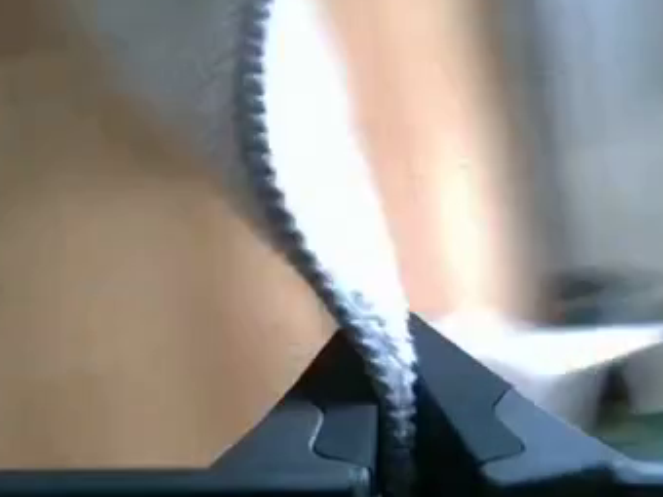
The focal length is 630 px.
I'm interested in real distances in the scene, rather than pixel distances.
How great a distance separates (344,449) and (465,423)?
0.55 inches

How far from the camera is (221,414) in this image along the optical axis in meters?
0.363

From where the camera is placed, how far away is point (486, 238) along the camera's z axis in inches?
19.65

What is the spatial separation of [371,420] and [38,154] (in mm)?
281

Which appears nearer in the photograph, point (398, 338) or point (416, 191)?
point (398, 338)

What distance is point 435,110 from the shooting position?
1.513ft

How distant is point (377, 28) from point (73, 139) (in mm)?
219

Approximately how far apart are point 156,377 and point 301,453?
29.7 centimetres

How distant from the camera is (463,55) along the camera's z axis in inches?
18.84

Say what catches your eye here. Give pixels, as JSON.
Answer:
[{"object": "hem", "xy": [275, 186]}]

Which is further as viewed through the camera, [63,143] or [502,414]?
[63,143]

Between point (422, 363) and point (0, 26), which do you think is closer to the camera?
point (422, 363)

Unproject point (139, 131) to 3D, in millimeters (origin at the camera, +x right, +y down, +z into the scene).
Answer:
(-100, -61, 330)

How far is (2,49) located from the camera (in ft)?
0.951

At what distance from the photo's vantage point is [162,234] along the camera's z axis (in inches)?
13.36

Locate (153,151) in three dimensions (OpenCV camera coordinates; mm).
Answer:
(-94, -52, 334)

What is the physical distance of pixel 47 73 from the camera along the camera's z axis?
0.302 meters

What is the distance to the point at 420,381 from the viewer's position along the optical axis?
79 millimetres
